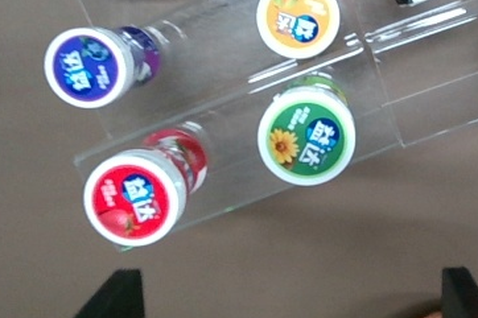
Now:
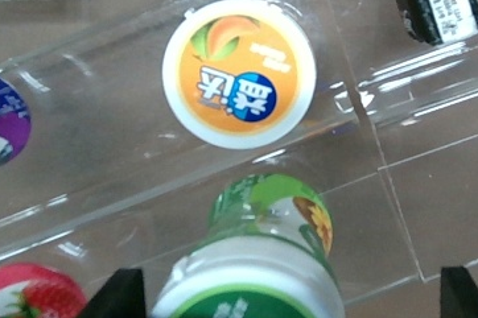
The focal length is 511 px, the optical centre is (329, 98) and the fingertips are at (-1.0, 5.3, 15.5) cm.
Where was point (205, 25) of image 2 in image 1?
out of view
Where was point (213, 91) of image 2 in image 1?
[284, 25]
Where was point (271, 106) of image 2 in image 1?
[315, 33]
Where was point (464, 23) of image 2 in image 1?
out of view
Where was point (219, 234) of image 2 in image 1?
[293, 87]
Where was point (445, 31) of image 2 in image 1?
out of view
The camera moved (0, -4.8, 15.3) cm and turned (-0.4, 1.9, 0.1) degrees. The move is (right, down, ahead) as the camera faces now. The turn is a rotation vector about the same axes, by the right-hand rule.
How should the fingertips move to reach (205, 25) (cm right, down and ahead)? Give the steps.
Same point in image 1: out of view, so can't triangulate
Depth by eye ≈ 17.9 cm
Right of the camera = (x - centre x) · depth / focal length = (205 - 329) · 17.9 / 511 = -4.3 cm
Down from the camera = (y - centre y) · depth / focal length = (25 - 98) · 17.9 / 511 = -2.6 cm
From the fingertips = (right, down, depth) - fingertips = (-4.3, -2.6, 17.9) - (-1.0, 5.3, 15.5) = (-3.3, -7.9, 2.4) cm
If I closed now, would that point be between the fingertips? no
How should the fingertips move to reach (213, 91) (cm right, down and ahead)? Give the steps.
Same point in image 1: (284, 25)
Lens distortion: small
With the camera's turn undone = (284, 25) rotated by (0.4, -1.9, -0.1) degrees = (267, 21)
Shift in y = 21 - 91 = -70 px
Pixels from centre = 21 - 98 = -77 px
Depth = (focal length · move down - pixels from centre · move ahead) / shift = (511 · (-4.8) - (-77) · 15.3) / (-70) = (-2452.8 - (-1178.1)) / (-70) = -1274.7 / (-70) = 18.2 cm
Right of the camera = (x - centre x) · depth / focal length = (213 - 329) · 18.2 / 511 = -4.1 cm
Down from the camera = (y - centre y) · depth / focal length = (91 - 98) · 18.2 / 511 = -0.2 cm
From the fingertips = (right, down, depth) - fingertips = (-4.1, -0.2, 18.2) - (-1.0, 5.3, 15.5) = (-3.1, -5.5, 2.7) cm
If I closed now, would that point be between the fingertips? no
